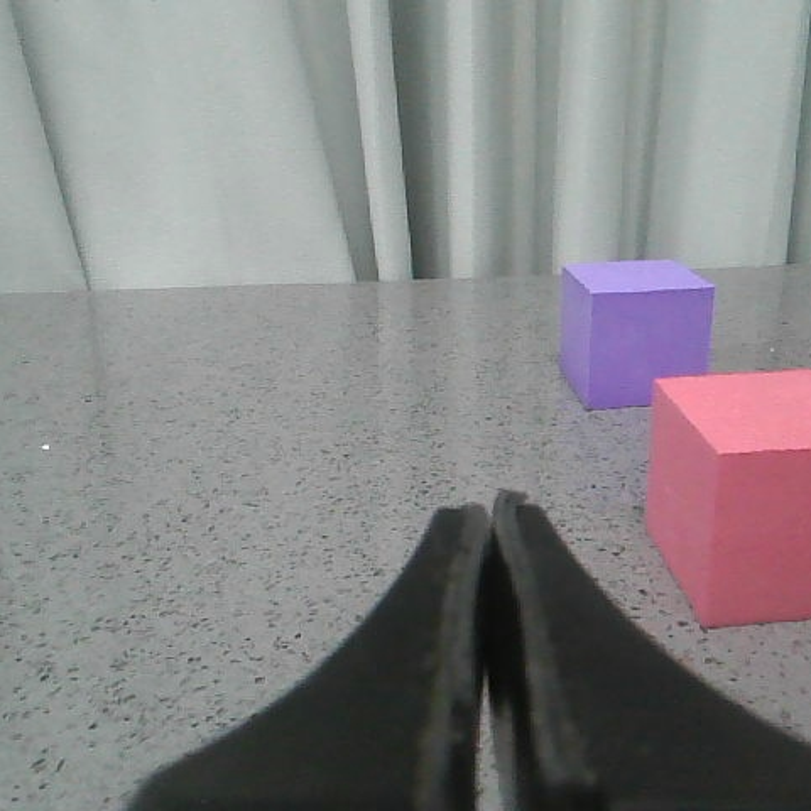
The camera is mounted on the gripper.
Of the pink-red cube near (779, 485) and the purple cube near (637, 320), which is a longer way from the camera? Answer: The purple cube.
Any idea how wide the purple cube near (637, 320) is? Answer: ~0.079m.
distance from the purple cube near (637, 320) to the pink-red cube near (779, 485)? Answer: ~0.167m.
